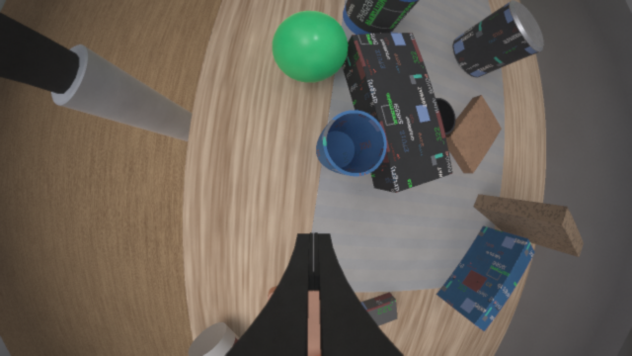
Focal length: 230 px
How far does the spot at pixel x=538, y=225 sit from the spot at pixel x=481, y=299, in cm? 10.6cm.
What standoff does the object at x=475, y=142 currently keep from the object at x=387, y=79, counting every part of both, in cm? 3.4cm.
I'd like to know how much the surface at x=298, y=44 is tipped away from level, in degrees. 35°.
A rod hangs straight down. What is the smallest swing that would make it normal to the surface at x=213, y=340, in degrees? 89°.
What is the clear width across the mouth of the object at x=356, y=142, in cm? 4.5cm.
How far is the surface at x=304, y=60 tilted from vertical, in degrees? 38°.
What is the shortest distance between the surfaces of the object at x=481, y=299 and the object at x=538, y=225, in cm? 1.3cm.
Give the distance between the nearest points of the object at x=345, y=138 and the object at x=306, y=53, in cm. 4.2cm.
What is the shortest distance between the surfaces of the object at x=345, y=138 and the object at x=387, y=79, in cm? 0.7cm.
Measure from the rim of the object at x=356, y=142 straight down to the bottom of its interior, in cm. 6.4cm.
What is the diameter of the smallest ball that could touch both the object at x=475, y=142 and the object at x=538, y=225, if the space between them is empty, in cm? 4.2cm.
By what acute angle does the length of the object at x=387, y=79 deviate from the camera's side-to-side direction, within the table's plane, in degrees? 76°.
